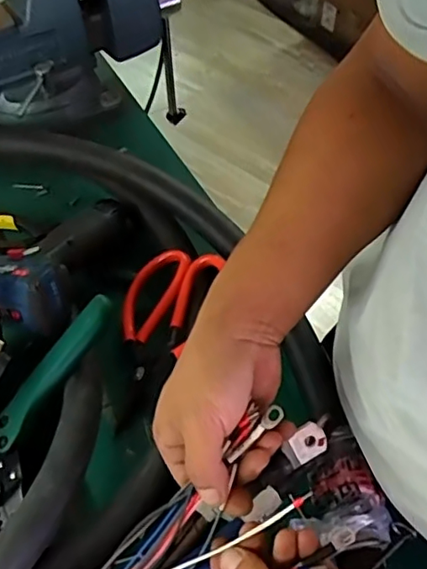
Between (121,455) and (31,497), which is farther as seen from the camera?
(121,455)

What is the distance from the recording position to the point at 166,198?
59.3cm

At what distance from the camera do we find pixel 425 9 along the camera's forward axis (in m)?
0.294

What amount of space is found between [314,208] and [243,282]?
6.7cm

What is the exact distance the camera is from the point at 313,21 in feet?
8.363

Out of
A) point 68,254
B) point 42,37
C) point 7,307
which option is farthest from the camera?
point 42,37

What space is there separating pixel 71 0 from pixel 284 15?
84.07 inches

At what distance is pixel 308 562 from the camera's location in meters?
0.339

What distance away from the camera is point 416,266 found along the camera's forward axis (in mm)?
325

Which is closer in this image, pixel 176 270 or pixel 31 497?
pixel 31 497

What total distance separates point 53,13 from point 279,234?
52.5 cm

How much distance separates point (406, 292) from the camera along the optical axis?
332 mm

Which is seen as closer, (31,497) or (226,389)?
(226,389)

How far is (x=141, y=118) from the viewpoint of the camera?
784 millimetres

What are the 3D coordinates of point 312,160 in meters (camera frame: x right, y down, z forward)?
(0.064, -0.079, 0.376)

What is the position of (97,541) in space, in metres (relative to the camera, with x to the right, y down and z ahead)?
(-0.083, 0.185, 0.409)

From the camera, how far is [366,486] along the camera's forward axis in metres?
0.406

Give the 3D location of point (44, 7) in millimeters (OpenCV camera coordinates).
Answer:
(-201, -328, 717)

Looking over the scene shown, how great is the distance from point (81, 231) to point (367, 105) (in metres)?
0.316

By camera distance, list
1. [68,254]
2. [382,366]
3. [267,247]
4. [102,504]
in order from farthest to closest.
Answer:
[68,254] > [102,504] > [267,247] > [382,366]

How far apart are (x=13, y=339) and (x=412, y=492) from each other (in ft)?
1.217

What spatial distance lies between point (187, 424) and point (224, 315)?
72 mm

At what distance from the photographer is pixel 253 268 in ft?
1.219
